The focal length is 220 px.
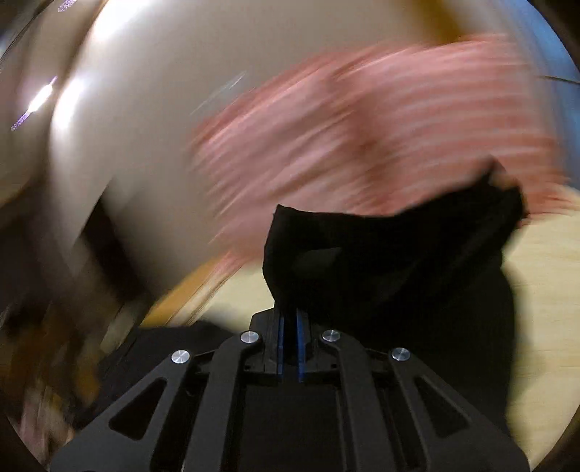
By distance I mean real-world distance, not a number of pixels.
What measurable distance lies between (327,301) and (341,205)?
1.148ft

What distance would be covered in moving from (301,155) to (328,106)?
12.0 cm

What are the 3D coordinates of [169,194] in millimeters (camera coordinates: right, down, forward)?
(-472, -169, 782)

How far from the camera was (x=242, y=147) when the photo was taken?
19.87 inches

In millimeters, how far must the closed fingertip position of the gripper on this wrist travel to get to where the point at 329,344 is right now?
56

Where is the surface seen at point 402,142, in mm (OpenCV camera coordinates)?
(208, -173, 346)

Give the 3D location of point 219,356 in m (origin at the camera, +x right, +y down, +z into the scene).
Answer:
(-0.024, 0.041, 0.067)

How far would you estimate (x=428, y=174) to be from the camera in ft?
1.073

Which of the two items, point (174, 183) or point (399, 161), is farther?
point (174, 183)

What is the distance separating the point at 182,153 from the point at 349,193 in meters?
0.585

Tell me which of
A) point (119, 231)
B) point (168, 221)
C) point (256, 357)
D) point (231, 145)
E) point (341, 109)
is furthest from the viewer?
point (119, 231)

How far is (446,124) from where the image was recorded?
27.2 cm

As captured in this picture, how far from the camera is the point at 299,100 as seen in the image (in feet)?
1.360

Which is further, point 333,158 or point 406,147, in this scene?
point 333,158

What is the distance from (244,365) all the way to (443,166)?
1.307 feet

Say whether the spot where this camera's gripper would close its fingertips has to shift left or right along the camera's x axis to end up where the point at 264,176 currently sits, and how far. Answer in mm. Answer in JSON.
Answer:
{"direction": "left", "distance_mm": 57}

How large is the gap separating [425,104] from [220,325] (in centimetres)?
51.4

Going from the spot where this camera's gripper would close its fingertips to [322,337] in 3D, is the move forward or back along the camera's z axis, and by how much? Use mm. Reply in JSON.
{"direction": "back", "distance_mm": 50}

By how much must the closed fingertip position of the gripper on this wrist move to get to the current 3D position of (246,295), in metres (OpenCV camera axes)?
(-0.081, 0.072, 0.277)

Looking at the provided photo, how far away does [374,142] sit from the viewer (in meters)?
0.389

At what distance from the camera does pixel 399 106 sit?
0.319 meters

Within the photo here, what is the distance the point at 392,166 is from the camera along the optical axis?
1.304ft

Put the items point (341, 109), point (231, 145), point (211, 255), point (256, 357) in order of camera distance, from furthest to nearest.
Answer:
point (211, 255)
point (231, 145)
point (341, 109)
point (256, 357)

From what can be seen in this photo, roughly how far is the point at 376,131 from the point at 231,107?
1.197ft

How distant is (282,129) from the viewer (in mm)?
449

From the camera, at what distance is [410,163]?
35.0 centimetres

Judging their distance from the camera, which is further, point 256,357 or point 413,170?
point 413,170
